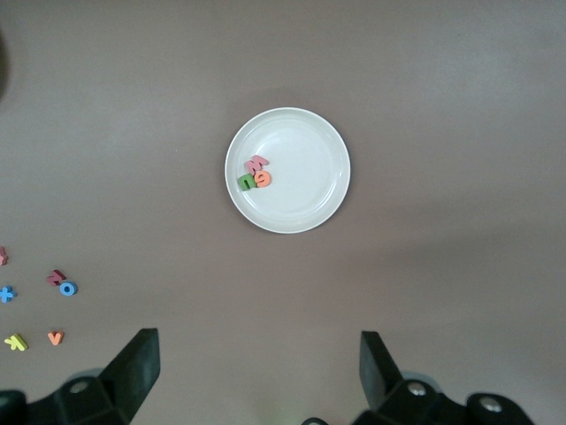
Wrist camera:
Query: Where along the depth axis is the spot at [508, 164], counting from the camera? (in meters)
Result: 0.563
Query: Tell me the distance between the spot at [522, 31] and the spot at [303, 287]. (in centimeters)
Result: 53.6
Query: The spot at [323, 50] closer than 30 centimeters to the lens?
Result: No.
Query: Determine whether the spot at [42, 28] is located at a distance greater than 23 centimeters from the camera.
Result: Yes.
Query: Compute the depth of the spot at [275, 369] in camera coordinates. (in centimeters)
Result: 63.6
